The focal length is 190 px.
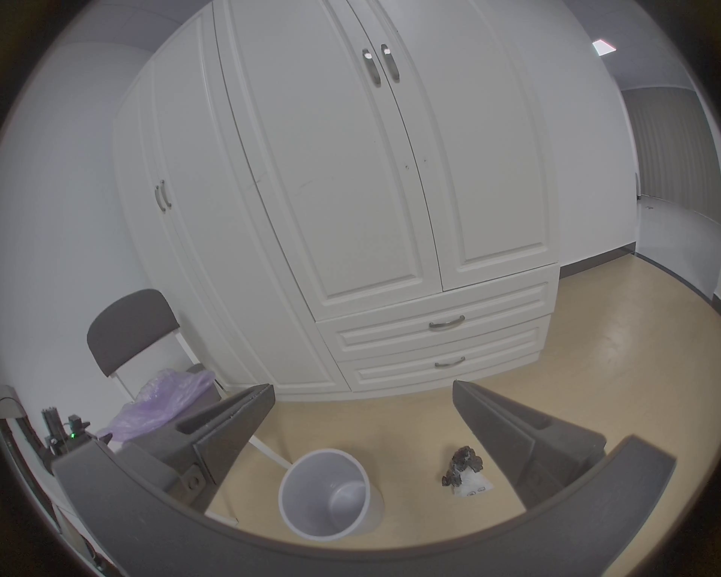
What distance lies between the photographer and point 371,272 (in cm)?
51.9

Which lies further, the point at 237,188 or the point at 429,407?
the point at 429,407

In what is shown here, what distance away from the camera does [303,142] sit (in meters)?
0.388

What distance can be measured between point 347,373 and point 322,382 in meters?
0.134

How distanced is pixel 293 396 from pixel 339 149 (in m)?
0.996

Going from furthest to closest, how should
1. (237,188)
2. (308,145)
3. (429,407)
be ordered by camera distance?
(429,407) > (237,188) > (308,145)

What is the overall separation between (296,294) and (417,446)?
645mm

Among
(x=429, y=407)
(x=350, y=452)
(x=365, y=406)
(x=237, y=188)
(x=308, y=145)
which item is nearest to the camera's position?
(x=308, y=145)

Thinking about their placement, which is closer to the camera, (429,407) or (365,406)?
(429,407)

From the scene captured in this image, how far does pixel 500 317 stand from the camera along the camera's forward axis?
1.713 feet

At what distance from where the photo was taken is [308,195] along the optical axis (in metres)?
0.446

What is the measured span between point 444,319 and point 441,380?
0.303 meters

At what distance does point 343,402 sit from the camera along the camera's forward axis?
2.623ft

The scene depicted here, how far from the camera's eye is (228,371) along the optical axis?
0.826 m

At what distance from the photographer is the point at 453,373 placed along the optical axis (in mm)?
650

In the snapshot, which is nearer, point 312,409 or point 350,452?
point 350,452

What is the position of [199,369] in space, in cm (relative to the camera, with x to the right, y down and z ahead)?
(-59.1, 29.8, 55.5)

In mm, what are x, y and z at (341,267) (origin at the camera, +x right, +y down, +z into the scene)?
(-48, -58, 520)

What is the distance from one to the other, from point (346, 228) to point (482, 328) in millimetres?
509

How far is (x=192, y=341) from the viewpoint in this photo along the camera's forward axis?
0.770m

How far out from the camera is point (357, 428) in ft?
2.180

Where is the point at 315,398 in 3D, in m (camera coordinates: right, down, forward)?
(-0.206, 0.510, 0.823)

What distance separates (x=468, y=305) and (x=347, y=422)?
645mm
